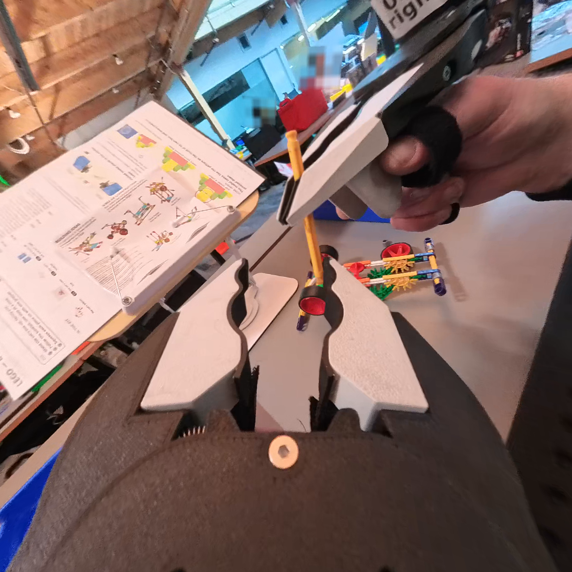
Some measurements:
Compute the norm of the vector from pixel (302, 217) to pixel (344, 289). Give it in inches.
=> Approximately 1.9 inches
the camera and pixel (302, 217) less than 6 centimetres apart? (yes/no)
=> No
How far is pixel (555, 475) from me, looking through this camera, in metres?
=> Approximately 0.143 metres
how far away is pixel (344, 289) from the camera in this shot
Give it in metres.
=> Approximately 0.105 metres
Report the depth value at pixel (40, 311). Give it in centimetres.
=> Approximately 31.1 centimetres
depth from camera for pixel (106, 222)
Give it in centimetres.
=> Approximately 35.1 centimetres
